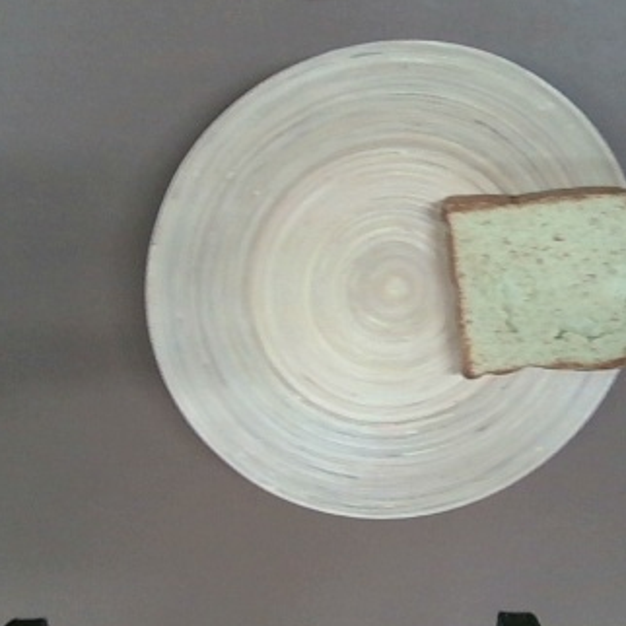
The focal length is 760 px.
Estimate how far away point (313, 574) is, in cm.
57.3
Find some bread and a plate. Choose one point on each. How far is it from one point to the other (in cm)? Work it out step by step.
Bread: pixel (580, 277), depth ~ 44.5 cm
Plate: pixel (304, 302), depth ~ 48.6 cm
Difference across the image ~ 16.5 cm
Depth difference = 48.6 - 44.5 = 4.1 cm
Total distance = sqrt(difference across the image**2 + depth difference**2) = sqrt(16.5**2 + 4.1**2) = 17.0 cm
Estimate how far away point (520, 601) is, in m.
0.590
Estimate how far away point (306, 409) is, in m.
0.505
